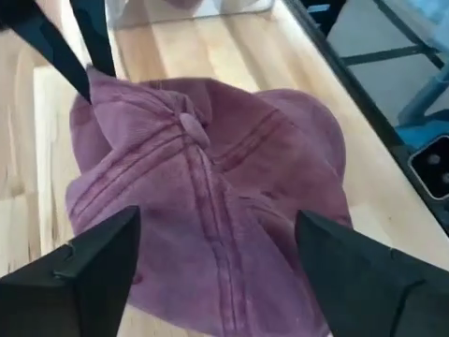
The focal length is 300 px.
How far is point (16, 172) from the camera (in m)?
0.250
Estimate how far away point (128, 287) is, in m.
0.092
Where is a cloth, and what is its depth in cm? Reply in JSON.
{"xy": [222, 282], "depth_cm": 12.5}
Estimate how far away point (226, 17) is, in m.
0.379
